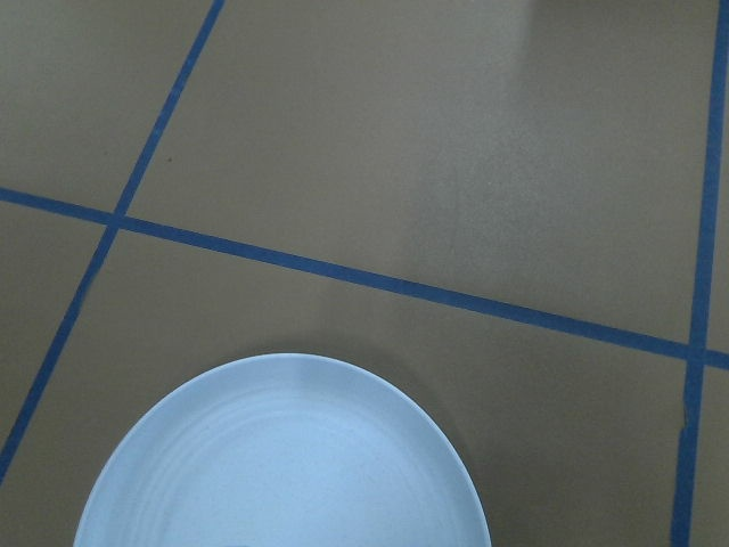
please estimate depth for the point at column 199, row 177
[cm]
Depth: 39 centimetres.

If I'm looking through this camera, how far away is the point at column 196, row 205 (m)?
I'd say 0.39 metres.

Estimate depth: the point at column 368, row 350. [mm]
342 millimetres from the camera.

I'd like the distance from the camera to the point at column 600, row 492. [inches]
Roughly 12 inches.

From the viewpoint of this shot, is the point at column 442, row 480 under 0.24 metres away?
no

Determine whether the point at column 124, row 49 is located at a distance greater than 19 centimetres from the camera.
yes

